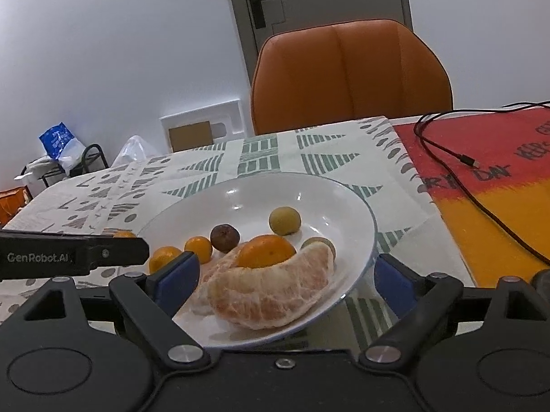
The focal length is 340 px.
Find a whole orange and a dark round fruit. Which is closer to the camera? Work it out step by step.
Whole orange: at (266, 250), depth ~ 23.2 cm
Dark round fruit: at (224, 236), depth ~ 28.5 cm
Depths: 23.2 < 28.5
Answer: whole orange
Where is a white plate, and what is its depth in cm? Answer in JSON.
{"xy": [332, 211], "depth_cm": 28.6}
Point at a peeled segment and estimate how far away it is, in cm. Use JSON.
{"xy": [269, 296], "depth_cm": 20.5}
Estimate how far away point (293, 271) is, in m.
0.21
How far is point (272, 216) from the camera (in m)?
0.30
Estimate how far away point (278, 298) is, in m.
0.20
